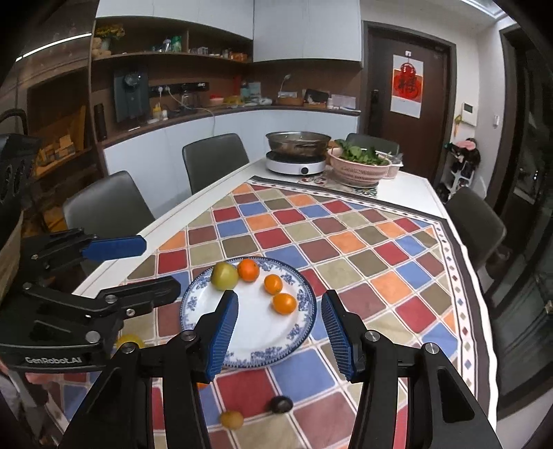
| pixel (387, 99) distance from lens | 63.8 inches |
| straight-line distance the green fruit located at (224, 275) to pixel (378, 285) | 10.8 inches |
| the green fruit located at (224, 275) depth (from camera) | 13.0 inches |
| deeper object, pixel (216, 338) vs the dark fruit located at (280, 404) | The dark fruit located at (280, 404) |
